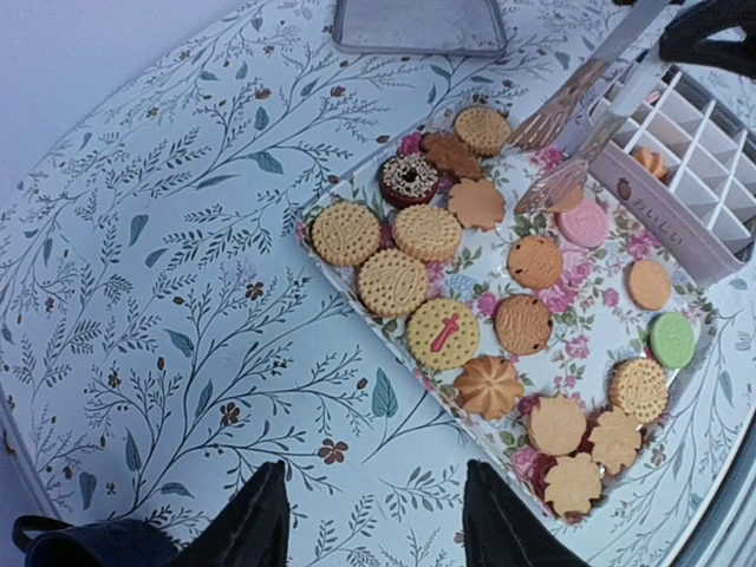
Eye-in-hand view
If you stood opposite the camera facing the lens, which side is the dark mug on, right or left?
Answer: right
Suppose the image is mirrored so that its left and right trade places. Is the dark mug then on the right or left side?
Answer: right
